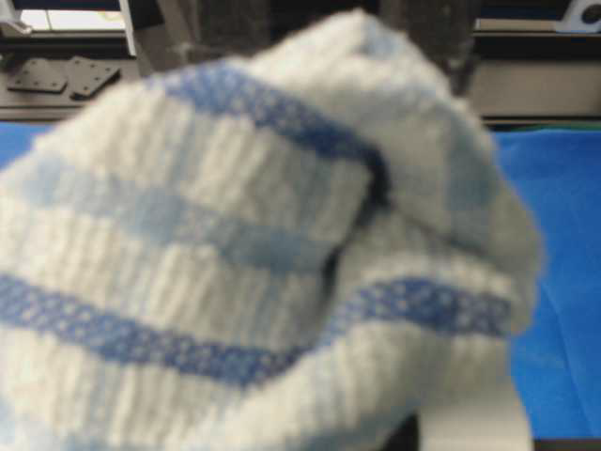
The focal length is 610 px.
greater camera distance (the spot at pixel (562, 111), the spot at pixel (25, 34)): spot at pixel (25, 34)
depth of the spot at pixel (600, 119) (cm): 61
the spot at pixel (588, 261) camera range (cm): 47
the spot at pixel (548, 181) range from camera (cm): 54
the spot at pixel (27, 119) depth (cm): 65
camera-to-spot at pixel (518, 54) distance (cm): 72
